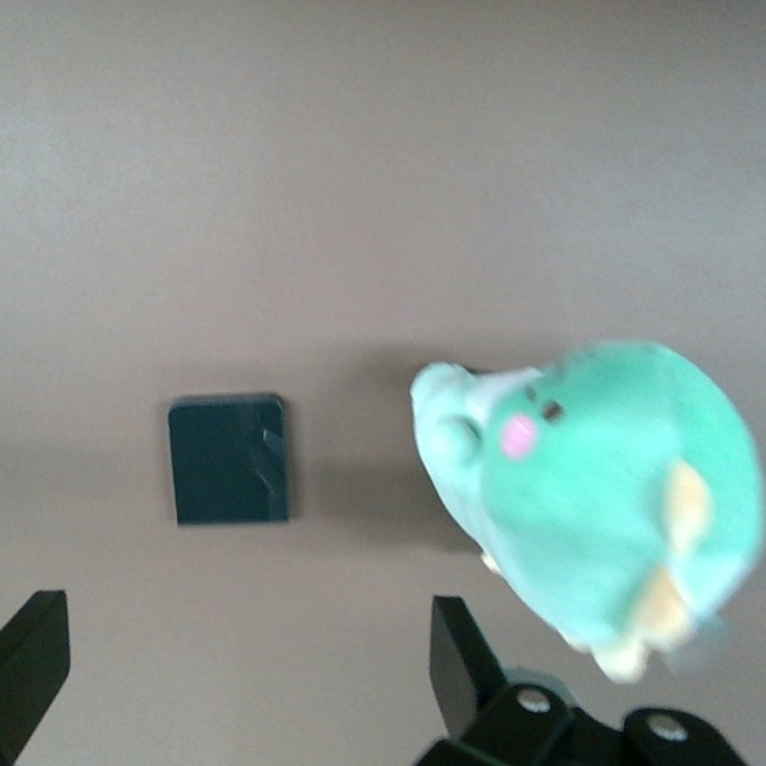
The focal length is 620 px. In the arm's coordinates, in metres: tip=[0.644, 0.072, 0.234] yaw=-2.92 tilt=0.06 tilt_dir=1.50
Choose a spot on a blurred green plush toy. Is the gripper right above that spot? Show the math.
Blurred green plush toy: at (596, 493)
Going straight down, the gripper lands at: (281, 417)
Gap right in the image ≈ 0.118 m
Gap up in the image ≈ 0.009 m, ignoring height (the point only appears below the landing spot because of the viewpoint)
Image right, in the arm's axes = (cos(yaw), sin(yaw)) = (cos(-2.92), sin(-2.92)) = (-0.976, -0.220)
Image up, in the arm's axes = (-sin(yaw), cos(yaw)) = (0.220, -0.976)
Move = gap right · image right + gap up · image up = 0.118 · (-0.976, -0.220) + 0.009 · (0.220, -0.976) = (-0.113, -0.035) m
Goal = tip + move = (0.644, 0.072) + (-0.113, -0.035) = (0.531, 0.037) m
Length of the move = √((-0.113)² + (-0.035)²) = 0.118 m
Lined up (within 0.02 m)? 0.118 ≥ 0.02, so no
